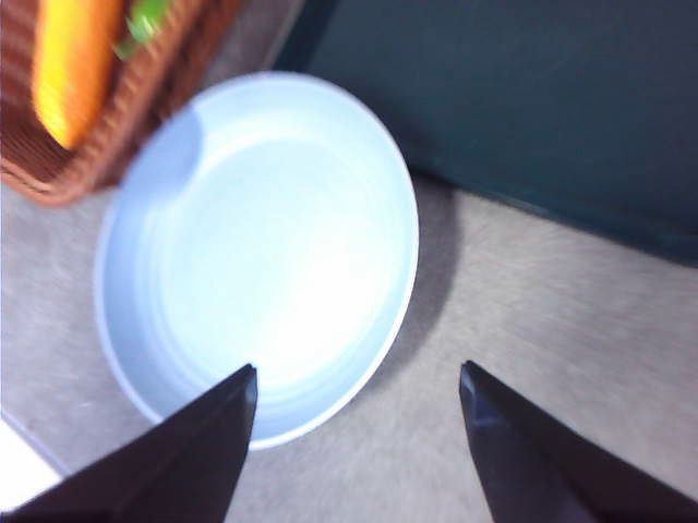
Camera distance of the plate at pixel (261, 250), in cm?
about 28.6 centimeters
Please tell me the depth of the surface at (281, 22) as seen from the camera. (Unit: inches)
about 12.8 inches
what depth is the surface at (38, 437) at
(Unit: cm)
about 31.7 centimeters
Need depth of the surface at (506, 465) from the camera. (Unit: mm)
about 91 millimeters
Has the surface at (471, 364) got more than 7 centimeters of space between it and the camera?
yes
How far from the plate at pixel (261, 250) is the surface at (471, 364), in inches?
about 7.5 inches
